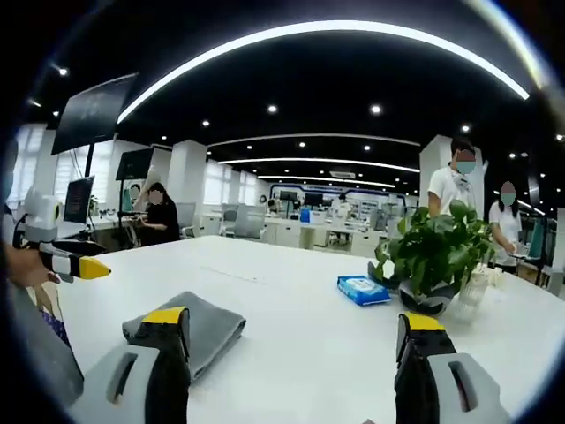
is pixel [254, 244] further away than 80 in from cam -> No.
Is pixel [154, 293] nearer to the point the photo was taken from than pixel [229, 193]? -> Yes.
Estimate depth: pixel [202, 129]. -> Approximately 133.2 in.
Identify whichever of pixel [151, 301] and pixel [392, 301] lies farther from the camera. -> Pixel [392, 301].
